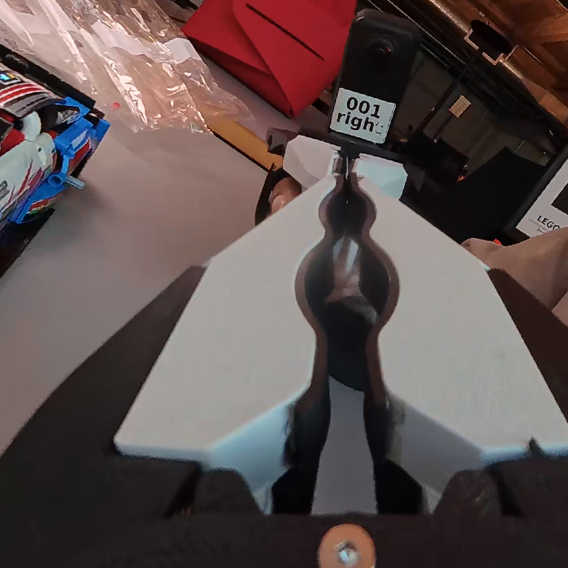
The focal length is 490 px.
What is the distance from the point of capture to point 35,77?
1.096 feet

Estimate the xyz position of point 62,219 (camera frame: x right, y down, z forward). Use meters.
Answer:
(-0.132, -0.044, 0.318)

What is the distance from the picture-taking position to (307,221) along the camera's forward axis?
4.31 inches

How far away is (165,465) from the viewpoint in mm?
69

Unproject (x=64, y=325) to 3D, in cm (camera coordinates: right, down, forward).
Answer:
(-10.1, 1.6, 25.1)

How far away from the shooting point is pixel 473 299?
8.6 cm

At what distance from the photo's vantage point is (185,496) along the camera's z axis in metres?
0.07

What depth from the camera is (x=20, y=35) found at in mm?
457

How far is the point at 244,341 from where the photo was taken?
0.08m

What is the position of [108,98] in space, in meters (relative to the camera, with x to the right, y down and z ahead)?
(-0.163, -0.182, 0.469)

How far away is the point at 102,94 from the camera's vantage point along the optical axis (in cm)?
46.5

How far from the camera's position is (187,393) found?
0.08 metres
